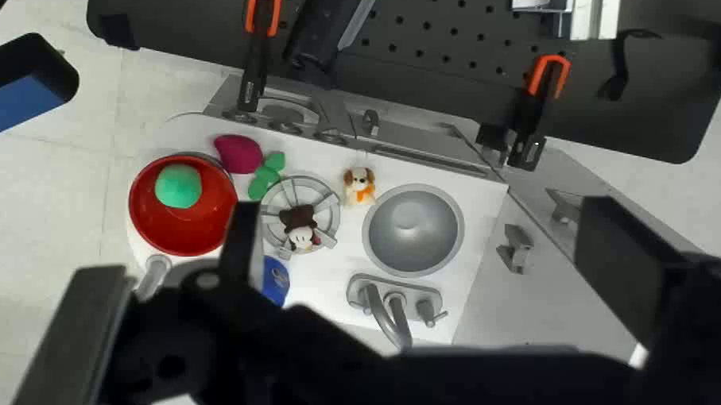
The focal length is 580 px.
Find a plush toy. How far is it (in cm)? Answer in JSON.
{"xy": [295, 217], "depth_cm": 91.1}
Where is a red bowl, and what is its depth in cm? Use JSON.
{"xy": [181, 230], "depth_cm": 92.6}
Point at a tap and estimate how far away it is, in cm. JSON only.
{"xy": [383, 316], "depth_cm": 91.2}
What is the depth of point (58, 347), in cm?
9.7
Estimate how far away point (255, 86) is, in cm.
53.4
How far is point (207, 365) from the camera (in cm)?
11.5
